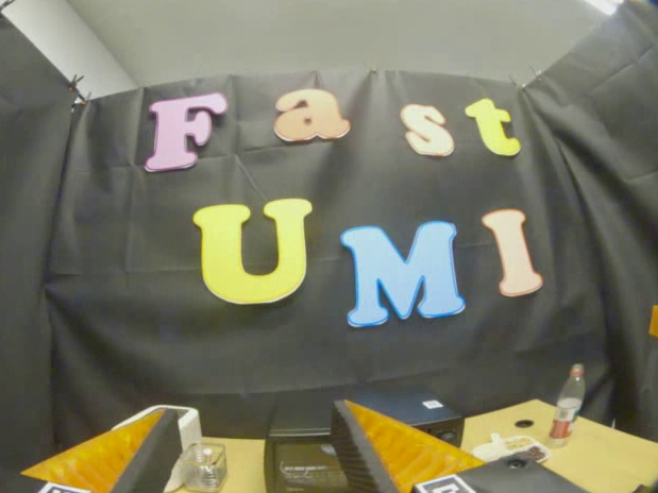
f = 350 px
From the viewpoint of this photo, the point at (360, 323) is 90.2 cm away.
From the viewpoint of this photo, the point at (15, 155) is 65.1 cm away.
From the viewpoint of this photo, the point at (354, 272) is 94.8 cm away.
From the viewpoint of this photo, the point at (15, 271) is 60.4 cm away.
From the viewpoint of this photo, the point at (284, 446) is 48.3 cm away.
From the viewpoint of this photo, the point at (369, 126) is 113.8 cm away.
